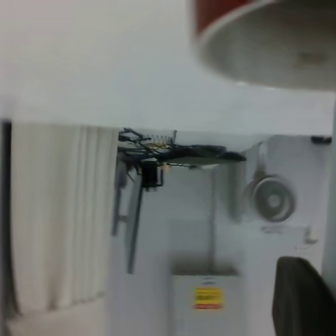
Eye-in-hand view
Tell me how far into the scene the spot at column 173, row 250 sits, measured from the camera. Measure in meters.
Roughly 2.209 m from the viewpoint.
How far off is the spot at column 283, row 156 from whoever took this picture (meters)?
It's roughly 2.017 m from the lens.
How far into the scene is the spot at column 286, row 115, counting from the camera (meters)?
0.581 m, roughly.
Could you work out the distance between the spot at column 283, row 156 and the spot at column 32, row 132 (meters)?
Around 1.500 m, point to point.
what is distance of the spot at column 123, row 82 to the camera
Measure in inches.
Somewhere near 17.4 in.
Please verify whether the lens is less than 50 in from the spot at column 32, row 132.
yes
